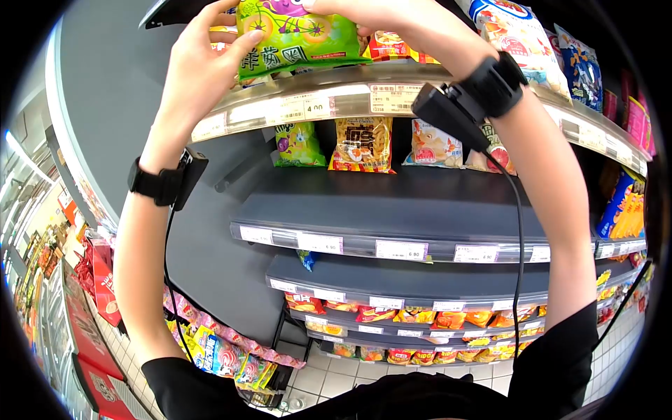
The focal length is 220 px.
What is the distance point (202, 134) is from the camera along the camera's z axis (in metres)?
0.309

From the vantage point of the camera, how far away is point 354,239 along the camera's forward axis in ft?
1.364

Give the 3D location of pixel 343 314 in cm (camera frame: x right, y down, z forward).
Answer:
(4.8, 42.6, 80.4)

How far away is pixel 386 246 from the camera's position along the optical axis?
395 millimetres

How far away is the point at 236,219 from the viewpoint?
524mm

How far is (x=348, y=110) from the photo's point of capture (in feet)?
0.763

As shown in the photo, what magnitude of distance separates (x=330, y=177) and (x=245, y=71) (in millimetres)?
434

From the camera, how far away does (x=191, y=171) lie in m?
0.198

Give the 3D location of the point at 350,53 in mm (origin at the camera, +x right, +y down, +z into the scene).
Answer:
(19, -162, 182)

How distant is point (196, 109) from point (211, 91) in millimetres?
20

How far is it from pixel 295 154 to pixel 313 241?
0.959 ft

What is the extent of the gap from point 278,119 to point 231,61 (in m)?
0.119

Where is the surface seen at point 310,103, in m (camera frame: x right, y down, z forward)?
(-0.026, -0.130, 0.242)

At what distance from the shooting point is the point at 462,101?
12.4cm

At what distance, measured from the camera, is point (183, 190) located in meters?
0.201

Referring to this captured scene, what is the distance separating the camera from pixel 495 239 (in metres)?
0.346

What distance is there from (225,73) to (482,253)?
0.472 m

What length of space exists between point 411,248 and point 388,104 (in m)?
0.266
